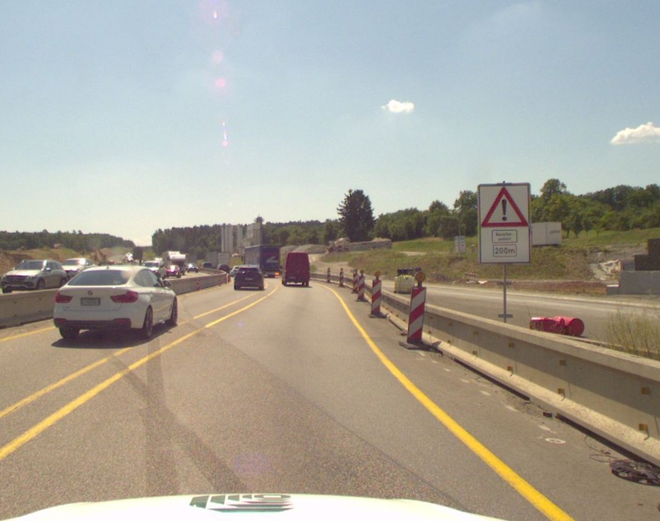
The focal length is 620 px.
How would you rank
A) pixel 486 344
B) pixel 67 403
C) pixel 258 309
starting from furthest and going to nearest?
pixel 258 309, pixel 486 344, pixel 67 403

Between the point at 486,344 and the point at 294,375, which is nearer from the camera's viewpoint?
the point at 294,375

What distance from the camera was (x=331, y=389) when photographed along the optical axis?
7536 mm

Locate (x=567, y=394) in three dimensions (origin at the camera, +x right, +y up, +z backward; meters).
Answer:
(2.38, -1.38, -6.86)

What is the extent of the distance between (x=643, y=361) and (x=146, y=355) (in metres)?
7.01

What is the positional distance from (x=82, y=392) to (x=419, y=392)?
405 centimetres

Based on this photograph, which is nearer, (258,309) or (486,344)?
(486,344)

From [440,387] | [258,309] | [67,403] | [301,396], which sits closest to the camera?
[67,403]

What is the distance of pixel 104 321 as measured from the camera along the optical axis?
10.3m

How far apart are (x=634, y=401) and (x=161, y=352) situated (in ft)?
23.3

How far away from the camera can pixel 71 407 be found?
622cm

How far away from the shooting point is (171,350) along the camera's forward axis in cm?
1053

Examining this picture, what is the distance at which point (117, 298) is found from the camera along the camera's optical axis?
10634 millimetres

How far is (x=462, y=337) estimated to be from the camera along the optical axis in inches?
419

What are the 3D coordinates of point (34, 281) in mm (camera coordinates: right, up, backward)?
(-14947, -1035, -29016)

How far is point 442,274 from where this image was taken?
75997mm

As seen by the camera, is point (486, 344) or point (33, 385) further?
point (486, 344)

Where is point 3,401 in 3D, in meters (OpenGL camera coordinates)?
(-3.57, -1.53, -6.23)

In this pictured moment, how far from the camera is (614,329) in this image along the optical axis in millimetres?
8335

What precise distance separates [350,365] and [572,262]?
7471 cm

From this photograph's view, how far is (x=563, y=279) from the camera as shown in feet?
242

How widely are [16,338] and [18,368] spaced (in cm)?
387

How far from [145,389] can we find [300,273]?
39.7m
